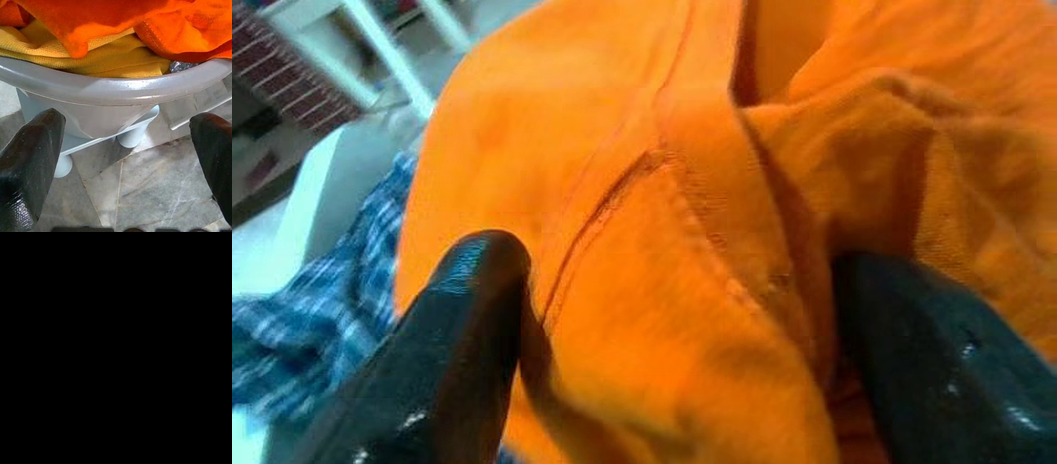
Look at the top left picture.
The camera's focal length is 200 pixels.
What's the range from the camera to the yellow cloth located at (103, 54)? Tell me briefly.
About 126 mm from the camera.
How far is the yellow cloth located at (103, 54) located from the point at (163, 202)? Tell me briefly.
Estimated: 654 mm.
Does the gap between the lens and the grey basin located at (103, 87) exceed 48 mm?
yep
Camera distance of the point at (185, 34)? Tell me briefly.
Depth: 124 mm.
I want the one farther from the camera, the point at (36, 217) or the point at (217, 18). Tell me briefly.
The point at (217, 18) is the more distant one.
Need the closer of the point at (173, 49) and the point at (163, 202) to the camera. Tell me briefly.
The point at (173, 49), I think.
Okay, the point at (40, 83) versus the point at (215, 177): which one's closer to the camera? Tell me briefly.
Closer: the point at (215, 177)
